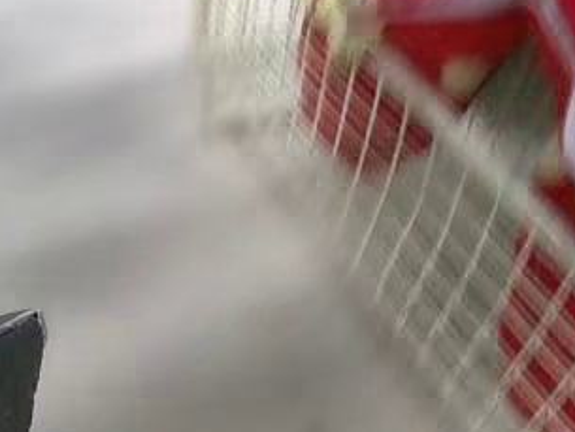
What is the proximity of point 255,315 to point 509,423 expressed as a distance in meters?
0.090

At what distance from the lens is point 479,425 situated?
23.4 cm

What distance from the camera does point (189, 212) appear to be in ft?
0.931

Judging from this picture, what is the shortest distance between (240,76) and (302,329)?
0.142 metres

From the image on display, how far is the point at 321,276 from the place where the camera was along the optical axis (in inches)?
10.62

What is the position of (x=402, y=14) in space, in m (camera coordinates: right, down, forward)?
(0.031, -0.054, 0.204)

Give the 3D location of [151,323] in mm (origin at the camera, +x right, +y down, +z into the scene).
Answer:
(-45, 36, 245)

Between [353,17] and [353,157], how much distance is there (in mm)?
91

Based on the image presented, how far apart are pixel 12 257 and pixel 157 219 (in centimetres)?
5.4

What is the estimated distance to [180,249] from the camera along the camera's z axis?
10.61 inches

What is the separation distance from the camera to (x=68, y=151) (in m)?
0.297

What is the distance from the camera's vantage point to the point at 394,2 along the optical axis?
0.202 m

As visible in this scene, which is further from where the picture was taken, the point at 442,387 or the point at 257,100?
the point at 257,100

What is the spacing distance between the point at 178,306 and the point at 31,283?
0.050 metres

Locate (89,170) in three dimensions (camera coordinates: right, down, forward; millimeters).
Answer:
(-78, -18, 291)

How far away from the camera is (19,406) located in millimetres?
89

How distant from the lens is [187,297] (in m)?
0.255

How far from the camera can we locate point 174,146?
0.309 metres

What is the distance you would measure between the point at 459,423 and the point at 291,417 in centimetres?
5.3
